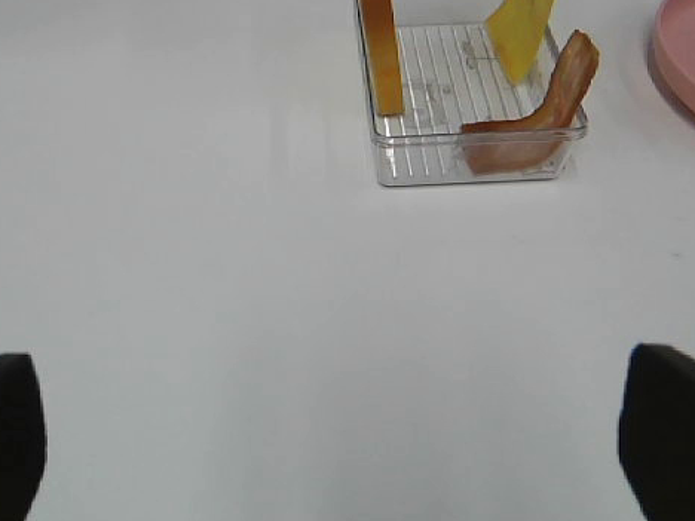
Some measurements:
the spot at 250,450 z distance from camera = 37.4 centimetres
the spot at 245,2 distance from the spot at 250,450 = 38.9 centimetres
the spot at 685,518/the spot at 245,2 farther from lens = the spot at 245,2
